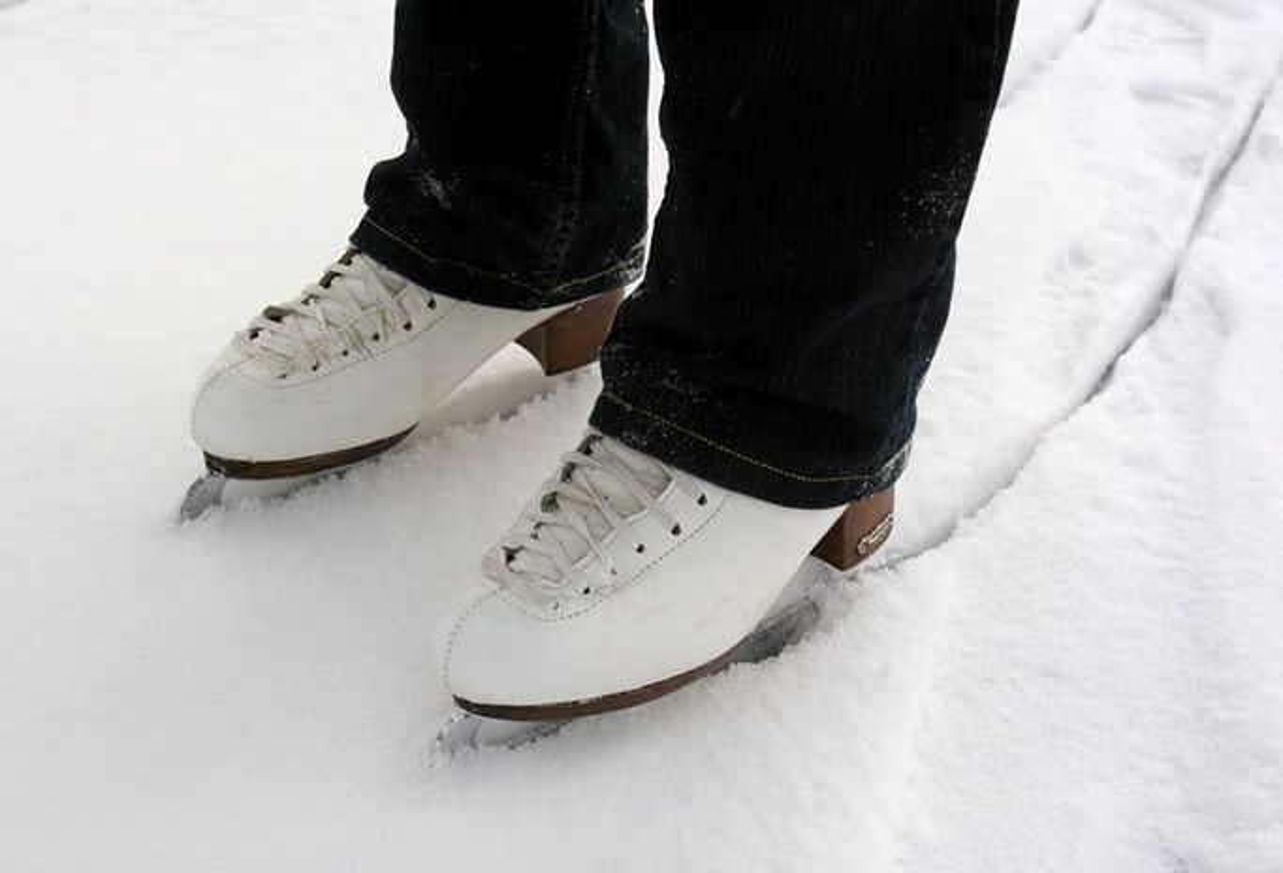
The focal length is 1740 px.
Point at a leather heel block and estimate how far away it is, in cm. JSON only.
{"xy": [572, 333], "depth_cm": 104.6}
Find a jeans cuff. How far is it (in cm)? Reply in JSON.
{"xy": [740, 460], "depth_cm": 83.5}
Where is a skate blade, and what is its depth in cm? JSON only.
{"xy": [531, 730], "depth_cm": 85.2}
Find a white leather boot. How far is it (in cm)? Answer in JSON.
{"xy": [629, 584], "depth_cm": 83.4}
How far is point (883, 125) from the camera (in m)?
0.757
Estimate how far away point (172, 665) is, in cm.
87.7
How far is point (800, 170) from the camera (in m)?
0.771
